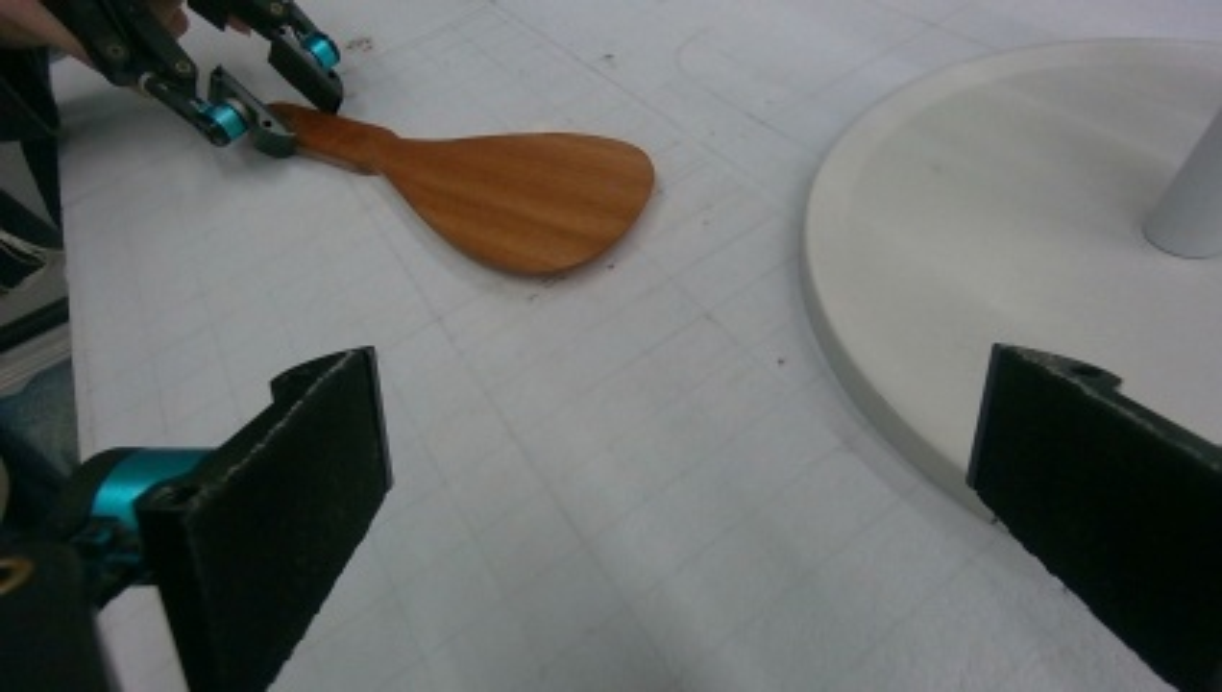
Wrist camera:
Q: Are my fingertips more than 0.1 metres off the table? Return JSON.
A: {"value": false}
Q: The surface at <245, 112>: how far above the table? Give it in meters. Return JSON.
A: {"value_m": 0.028}
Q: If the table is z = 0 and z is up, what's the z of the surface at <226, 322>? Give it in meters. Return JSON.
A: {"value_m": 0.000}
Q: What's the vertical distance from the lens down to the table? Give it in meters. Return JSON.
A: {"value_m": 0.157}
